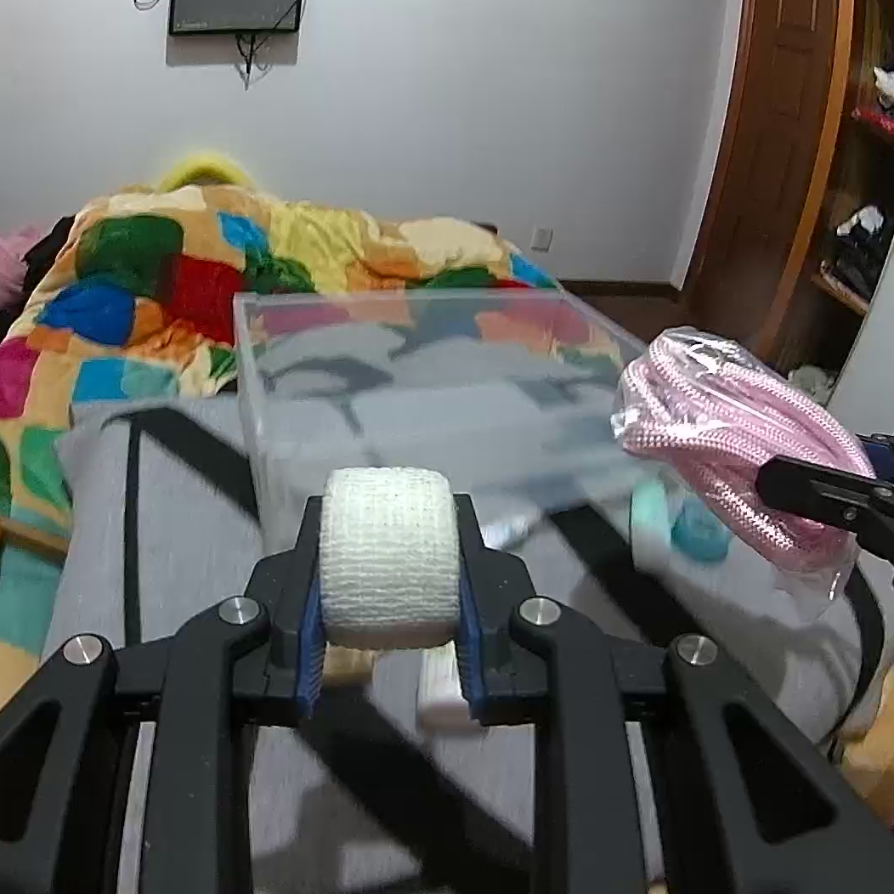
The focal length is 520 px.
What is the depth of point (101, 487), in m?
0.261
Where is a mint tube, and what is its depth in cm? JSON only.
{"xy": [646, 512], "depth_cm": 26.7}
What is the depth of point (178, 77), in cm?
132.4
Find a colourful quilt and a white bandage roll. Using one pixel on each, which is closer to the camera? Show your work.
Colourful quilt: pixel (189, 308), depth: about 68.6 cm
White bandage roll: pixel (391, 555), depth: about 8.5 cm
Depths: 8.5 < 68.6
Answer: white bandage roll
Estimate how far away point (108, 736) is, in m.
0.050
